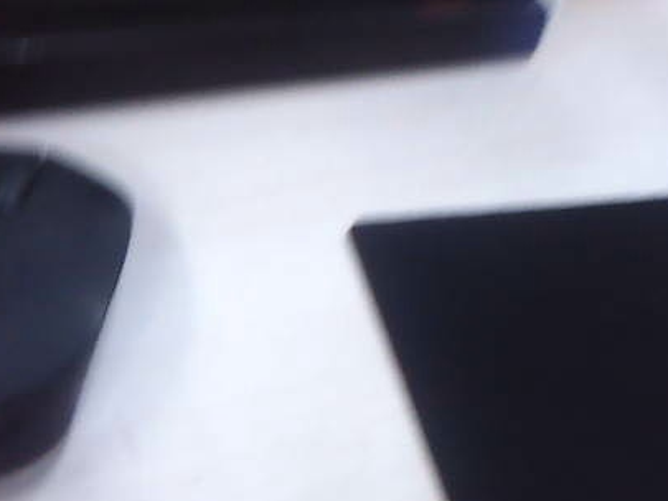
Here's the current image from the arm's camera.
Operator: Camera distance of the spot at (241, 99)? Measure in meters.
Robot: ~0.274 m
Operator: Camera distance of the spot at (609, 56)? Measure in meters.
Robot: ~0.362 m
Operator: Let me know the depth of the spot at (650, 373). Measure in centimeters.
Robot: ~25.6 cm
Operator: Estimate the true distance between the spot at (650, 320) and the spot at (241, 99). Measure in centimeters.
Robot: ~17.0 cm
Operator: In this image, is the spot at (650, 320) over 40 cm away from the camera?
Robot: No
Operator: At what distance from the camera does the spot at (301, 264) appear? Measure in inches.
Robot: ~9.5 in
